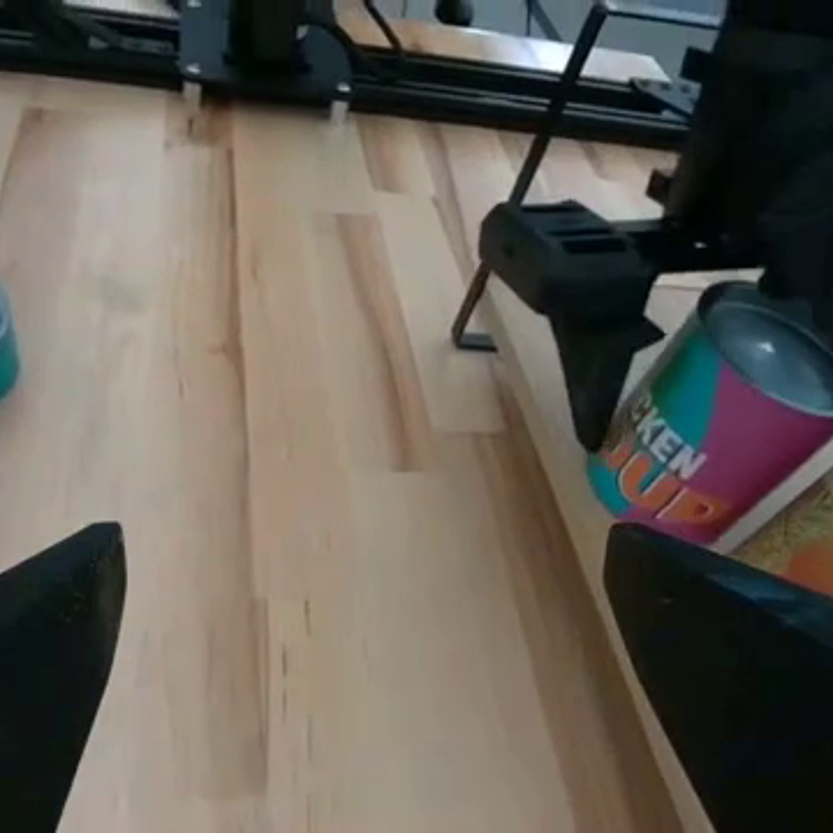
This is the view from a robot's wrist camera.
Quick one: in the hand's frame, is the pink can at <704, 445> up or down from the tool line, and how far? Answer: Move the gripper 49 mm down.
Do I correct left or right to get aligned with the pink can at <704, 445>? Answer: The answer is right.
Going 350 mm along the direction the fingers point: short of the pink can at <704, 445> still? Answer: nope
